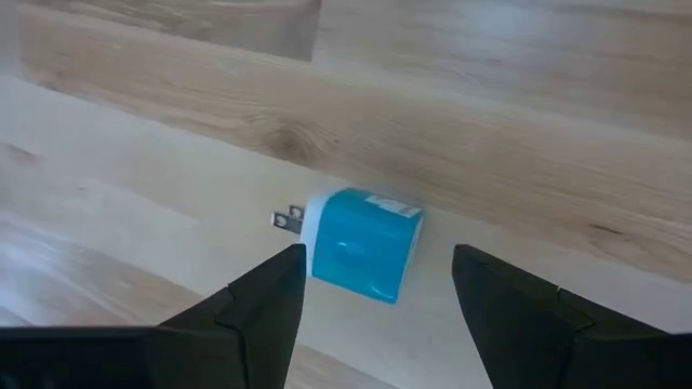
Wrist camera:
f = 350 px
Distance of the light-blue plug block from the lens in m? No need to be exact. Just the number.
0.12
